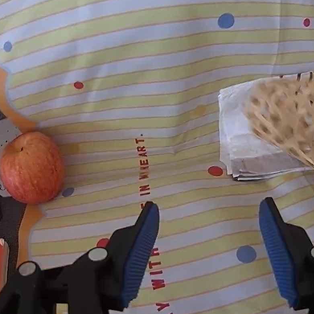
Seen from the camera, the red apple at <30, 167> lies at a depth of 219 mm.
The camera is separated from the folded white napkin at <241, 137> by 253 mm.
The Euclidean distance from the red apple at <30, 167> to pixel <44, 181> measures 20 mm.
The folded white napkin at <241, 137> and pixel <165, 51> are 123 mm apart.
